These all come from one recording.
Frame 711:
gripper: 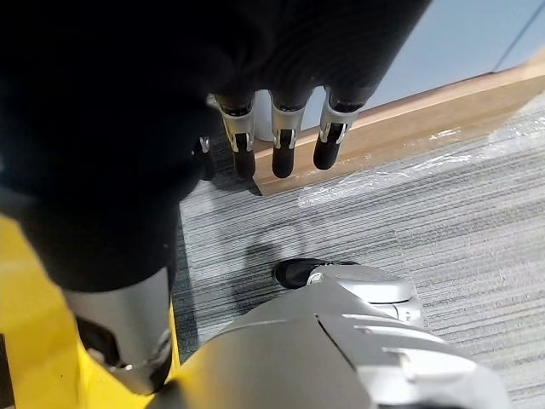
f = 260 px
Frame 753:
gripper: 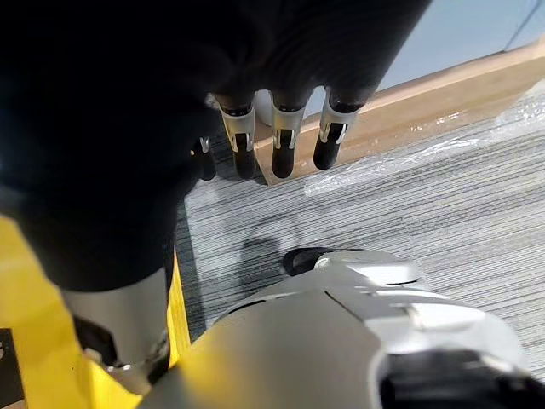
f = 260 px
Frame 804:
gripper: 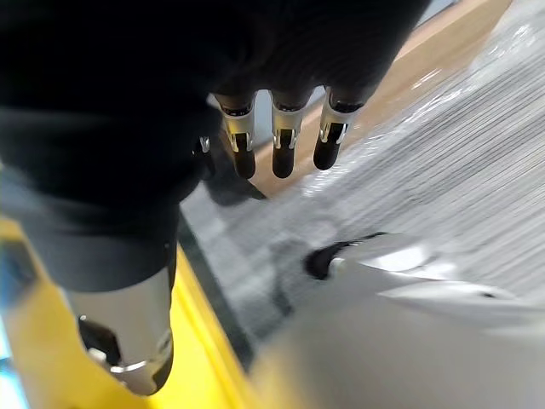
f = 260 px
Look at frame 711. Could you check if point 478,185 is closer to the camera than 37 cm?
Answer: no
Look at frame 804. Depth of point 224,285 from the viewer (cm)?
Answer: 57.5 cm
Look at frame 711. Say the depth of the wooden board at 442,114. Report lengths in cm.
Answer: 38.5 cm
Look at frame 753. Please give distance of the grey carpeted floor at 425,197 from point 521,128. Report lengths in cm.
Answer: 23.4 cm
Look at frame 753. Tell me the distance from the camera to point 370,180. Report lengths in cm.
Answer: 54.5 cm
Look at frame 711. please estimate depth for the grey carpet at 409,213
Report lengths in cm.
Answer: 52.9 cm
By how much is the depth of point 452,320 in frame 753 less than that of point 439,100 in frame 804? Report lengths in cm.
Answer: 43.0 cm
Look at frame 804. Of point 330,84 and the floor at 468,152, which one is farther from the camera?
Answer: the floor at 468,152
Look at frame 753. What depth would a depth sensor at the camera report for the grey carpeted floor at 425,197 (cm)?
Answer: 52.3 cm
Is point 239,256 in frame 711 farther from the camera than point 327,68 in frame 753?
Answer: yes
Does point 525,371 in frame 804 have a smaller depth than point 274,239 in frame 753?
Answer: yes
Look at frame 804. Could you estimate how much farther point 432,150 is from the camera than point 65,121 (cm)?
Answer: 47.0 cm
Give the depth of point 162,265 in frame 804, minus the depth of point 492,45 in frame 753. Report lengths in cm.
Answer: -23.8 cm
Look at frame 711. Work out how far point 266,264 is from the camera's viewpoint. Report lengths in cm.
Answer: 55.0 cm
